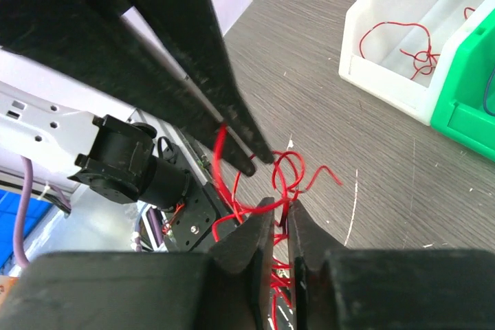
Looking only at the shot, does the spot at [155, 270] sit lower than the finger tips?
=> yep
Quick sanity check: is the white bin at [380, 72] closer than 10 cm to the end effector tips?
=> nope
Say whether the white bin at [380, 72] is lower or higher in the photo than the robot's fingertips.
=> higher
